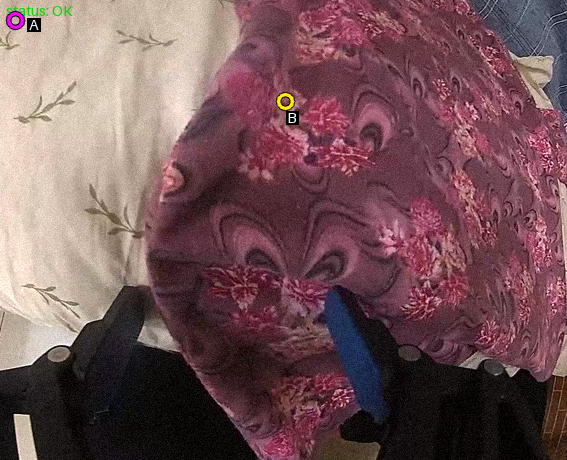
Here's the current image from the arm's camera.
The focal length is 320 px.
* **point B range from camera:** 115 mm
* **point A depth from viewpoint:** 80 mm
